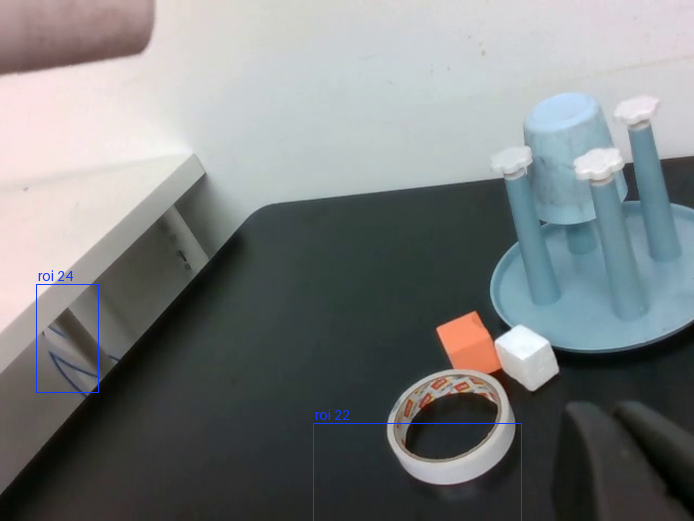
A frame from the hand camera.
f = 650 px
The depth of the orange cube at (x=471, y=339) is 48 centimetres.
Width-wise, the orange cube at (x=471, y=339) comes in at 4 centimetres.
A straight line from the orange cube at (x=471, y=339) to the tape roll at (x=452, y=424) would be 6 centimetres long.
